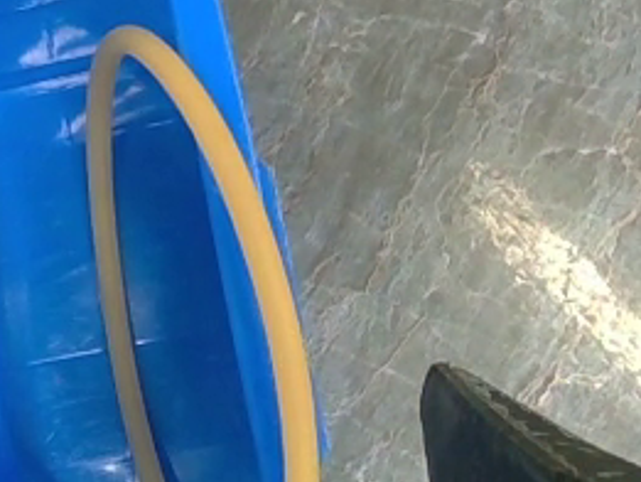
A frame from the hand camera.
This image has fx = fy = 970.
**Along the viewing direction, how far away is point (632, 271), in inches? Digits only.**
12.1

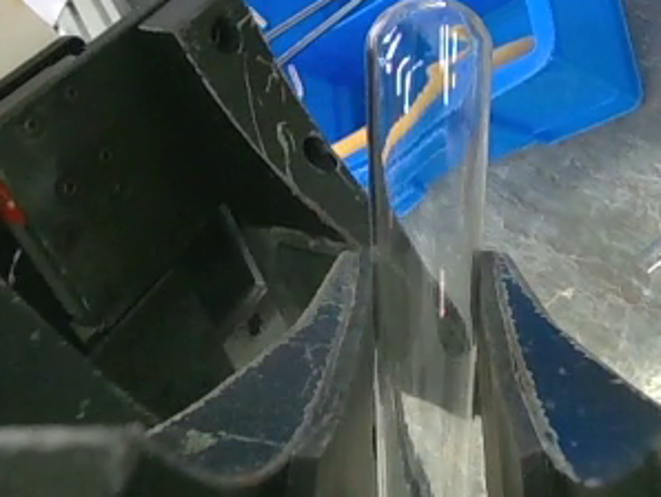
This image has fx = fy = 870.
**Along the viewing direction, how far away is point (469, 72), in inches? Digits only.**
4.7

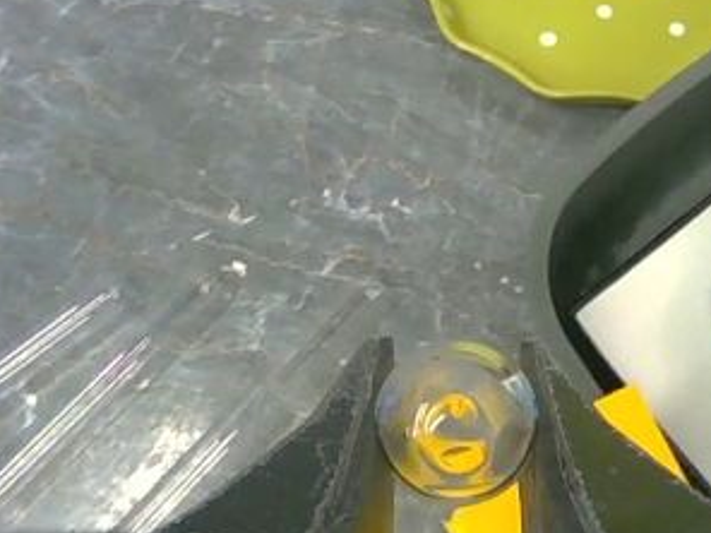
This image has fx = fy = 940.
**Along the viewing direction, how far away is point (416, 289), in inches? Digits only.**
16.2

